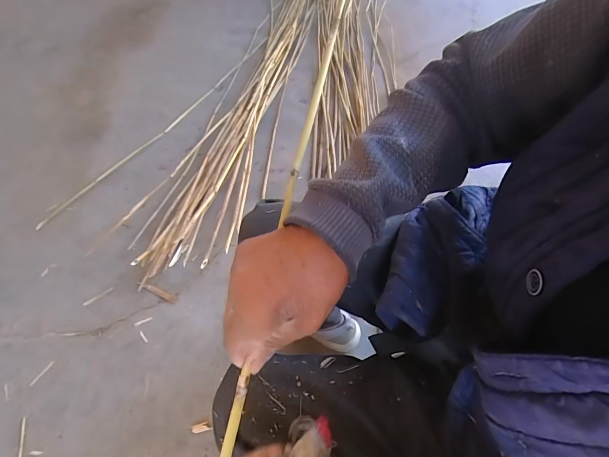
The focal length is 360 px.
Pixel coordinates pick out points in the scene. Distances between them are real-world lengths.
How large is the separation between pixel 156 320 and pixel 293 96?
1.035 meters

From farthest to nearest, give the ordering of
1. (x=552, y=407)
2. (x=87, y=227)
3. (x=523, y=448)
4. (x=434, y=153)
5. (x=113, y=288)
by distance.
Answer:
1. (x=87, y=227)
2. (x=113, y=288)
3. (x=434, y=153)
4. (x=523, y=448)
5. (x=552, y=407)

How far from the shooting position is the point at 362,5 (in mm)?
1923

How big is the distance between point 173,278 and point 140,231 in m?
0.179

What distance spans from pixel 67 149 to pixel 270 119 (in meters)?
0.753

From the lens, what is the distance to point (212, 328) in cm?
87.8

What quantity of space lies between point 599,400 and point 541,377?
2.5 cm

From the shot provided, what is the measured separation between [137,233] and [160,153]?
0.339m

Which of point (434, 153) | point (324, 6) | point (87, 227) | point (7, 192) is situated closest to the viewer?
point (434, 153)

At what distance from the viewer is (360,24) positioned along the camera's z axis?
181.3cm

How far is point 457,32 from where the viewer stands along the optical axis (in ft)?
7.003

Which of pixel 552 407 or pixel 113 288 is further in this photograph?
pixel 113 288

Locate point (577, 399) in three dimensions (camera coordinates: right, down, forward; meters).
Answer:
(0.137, 0.086, 0.179)

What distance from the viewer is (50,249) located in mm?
1050

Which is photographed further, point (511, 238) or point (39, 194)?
point (39, 194)

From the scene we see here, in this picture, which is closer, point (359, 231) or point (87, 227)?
point (359, 231)

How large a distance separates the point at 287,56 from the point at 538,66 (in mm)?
1445

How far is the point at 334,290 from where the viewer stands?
0.258 meters

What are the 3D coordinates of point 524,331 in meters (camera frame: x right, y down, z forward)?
(0.148, 0.069, 0.239)

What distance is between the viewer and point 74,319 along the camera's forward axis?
88.5cm

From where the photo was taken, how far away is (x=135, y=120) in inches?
53.30

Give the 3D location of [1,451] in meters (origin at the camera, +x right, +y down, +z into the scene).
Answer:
(-0.610, 0.448, 0.716)

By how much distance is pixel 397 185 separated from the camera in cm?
26.7
